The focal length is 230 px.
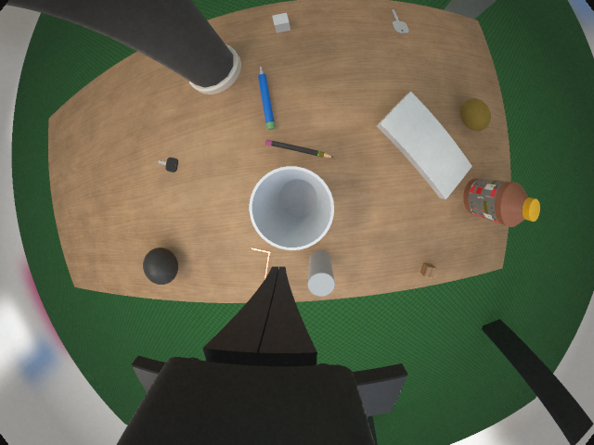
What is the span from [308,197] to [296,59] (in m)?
0.220

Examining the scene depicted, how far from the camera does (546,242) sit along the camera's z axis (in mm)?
1105

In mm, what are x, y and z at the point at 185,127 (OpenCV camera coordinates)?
(-187, -159, 324)

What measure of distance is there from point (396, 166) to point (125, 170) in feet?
1.605

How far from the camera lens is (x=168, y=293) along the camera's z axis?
399 millimetres

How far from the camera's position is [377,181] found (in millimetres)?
323

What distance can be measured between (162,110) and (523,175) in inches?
79.55

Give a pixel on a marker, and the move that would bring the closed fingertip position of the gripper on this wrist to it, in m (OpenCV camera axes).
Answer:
(265, 100), offset (-0.033, -0.216, 0.137)

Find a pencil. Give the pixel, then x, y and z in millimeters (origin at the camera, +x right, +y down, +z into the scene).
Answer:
(297, 148), at (1, -106, 314)

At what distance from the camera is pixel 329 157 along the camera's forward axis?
1.036ft

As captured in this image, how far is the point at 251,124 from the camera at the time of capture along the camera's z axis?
1.043ft

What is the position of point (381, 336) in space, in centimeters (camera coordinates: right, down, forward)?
(58.9, 78.9, 136.2)

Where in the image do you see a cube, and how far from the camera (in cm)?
(428, 270), 32.8 cm

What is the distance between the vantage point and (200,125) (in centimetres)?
32.2

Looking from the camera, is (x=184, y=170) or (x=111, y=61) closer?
(x=184, y=170)

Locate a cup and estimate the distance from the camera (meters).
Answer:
(291, 208), 0.338 meters

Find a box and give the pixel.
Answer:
[425, 145]

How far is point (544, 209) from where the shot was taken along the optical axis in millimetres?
1054

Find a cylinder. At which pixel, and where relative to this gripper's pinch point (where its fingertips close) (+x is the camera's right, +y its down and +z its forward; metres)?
[320,273], offset (0.042, 0.026, 0.113)

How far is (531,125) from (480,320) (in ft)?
5.242

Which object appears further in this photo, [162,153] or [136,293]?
[136,293]

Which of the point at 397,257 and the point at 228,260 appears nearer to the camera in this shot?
the point at 397,257

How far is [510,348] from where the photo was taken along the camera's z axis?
0.950 m
